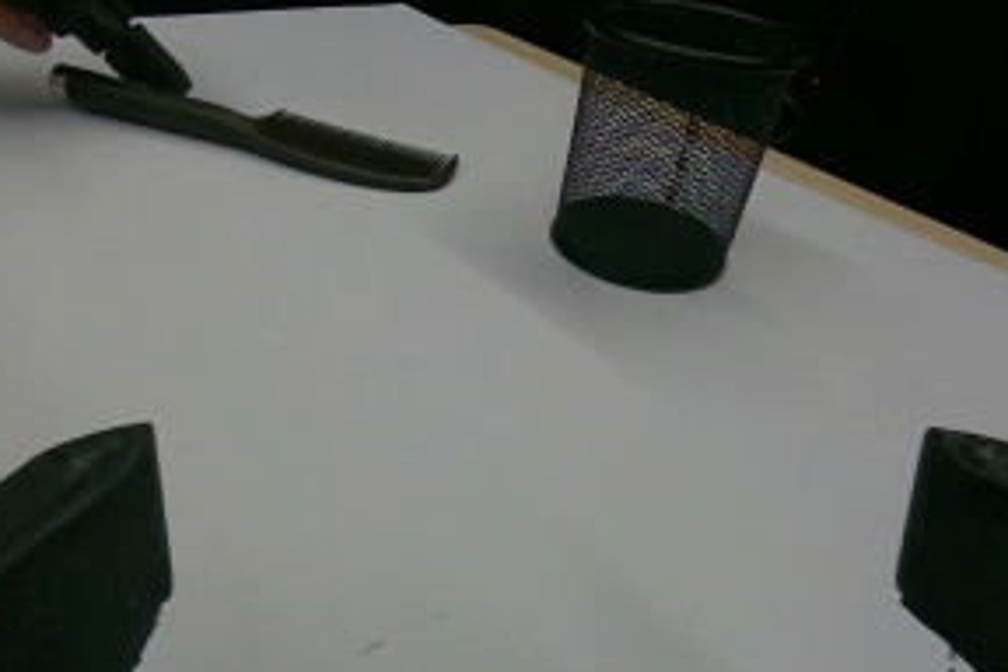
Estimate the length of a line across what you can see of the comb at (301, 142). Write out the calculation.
Physical span ~ 22.5 cm
Endpoints: (50, 74), (446, 181)
Span in the image = sqrt((446 - 50)**2 + (181 - 74)**2) = 410 px
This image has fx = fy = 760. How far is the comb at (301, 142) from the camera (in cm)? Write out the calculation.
Depth = focal length * physical span / span in the image = 760 * 22.5 / 410 = 41.7 cm
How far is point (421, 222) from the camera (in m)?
0.355
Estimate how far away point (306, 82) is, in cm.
49.3
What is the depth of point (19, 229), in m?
0.313
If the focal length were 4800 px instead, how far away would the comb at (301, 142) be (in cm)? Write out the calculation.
Depth = focal length * physical span / span in the image = 4800 * 22.5 / 410 = 263.4 cm
